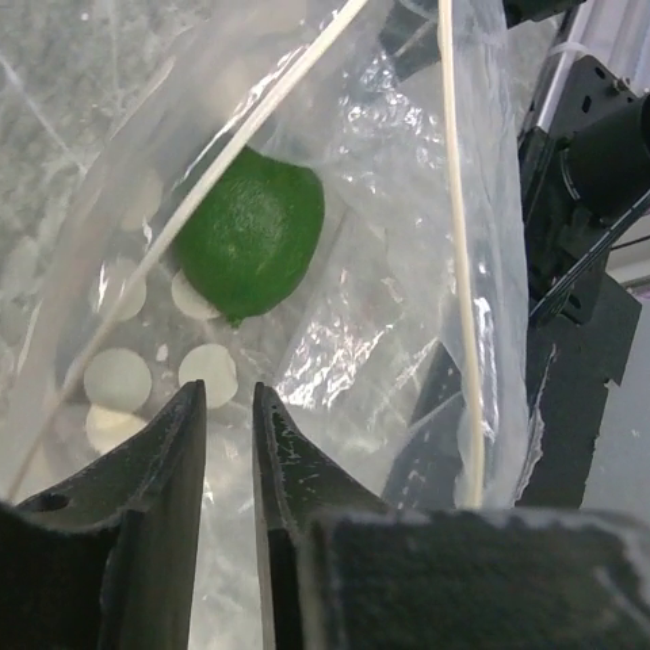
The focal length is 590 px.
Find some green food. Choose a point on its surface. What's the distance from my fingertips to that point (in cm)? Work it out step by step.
Where the fingertips would meet: at (230, 397), depth ~ 14.9 cm
Green food: at (249, 236), depth ~ 24.8 cm
Forward = object depth - fingertip depth = 24.8 - 14.9 = 9.9 cm
Right of the fingertips ~ 0.4 cm
Down from the fingertips ~ -5.7 cm
Total distance = sqrt(forward**2 + right**2 + down**2) = sqrt(9.9**2 + 0.4**2 + (-5.7)**2) = 11.4 cm
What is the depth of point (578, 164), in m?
0.37
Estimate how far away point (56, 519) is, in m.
0.07
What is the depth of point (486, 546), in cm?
3.2
